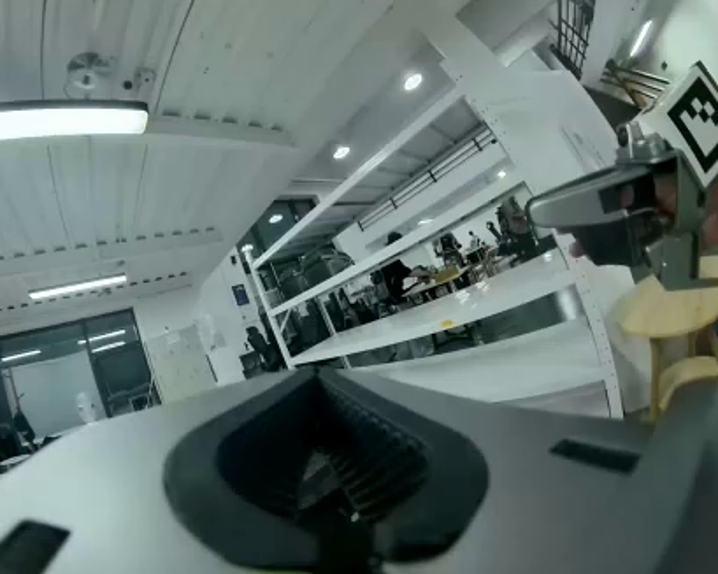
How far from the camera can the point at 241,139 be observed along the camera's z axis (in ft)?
5.551

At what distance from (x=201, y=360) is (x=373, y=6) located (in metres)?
5.214

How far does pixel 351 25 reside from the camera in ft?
4.288

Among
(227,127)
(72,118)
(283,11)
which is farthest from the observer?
(227,127)

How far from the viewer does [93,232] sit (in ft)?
6.272

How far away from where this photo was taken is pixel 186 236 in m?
3.040

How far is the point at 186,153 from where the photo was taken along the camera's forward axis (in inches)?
67.80

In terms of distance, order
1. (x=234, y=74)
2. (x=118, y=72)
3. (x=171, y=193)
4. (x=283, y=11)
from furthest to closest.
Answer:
(x=171, y=193) → (x=234, y=74) → (x=283, y=11) → (x=118, y=72)

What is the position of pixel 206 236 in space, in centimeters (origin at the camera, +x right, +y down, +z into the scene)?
(-212.6, -67.2, 325.7)

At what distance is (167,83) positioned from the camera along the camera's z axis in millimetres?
1051

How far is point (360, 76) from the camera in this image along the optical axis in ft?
5.519

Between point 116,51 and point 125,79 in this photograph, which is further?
point 125,79

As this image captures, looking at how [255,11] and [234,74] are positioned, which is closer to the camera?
[255,11]

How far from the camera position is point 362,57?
1.584 metres

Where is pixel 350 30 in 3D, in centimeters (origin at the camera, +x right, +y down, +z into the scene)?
(2.3, -177.3, 134.8)

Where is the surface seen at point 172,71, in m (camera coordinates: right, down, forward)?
(-1.069, -1.269, 0.995)

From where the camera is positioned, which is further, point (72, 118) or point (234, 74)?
point (234, 74)

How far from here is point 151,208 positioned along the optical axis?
2135 millimetres

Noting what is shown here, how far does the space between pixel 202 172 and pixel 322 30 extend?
1.654 meters

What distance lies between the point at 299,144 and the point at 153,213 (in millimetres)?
1764

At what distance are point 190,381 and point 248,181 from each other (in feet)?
11.504

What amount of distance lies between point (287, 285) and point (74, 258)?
2529 mm

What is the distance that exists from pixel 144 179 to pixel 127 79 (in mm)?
1063
